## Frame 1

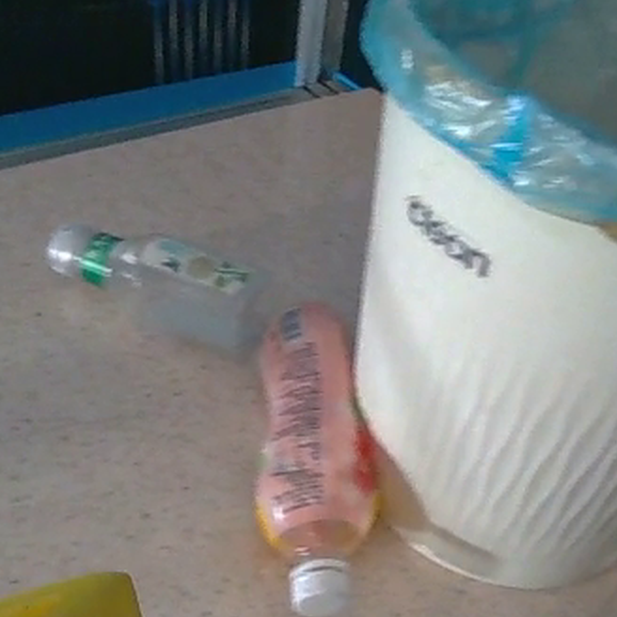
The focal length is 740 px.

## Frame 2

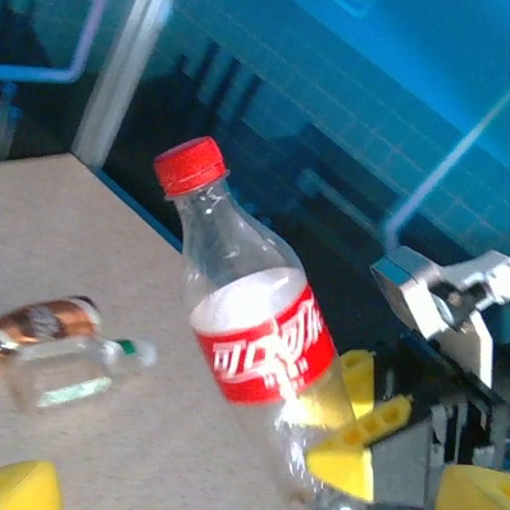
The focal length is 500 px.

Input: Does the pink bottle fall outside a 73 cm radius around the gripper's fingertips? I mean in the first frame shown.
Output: No.
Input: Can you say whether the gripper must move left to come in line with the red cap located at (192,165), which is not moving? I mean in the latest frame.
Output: Yes.
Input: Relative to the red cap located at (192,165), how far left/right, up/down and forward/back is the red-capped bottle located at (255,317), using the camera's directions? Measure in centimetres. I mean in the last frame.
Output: right by 2.8, down by 6.6, forward by 1.6
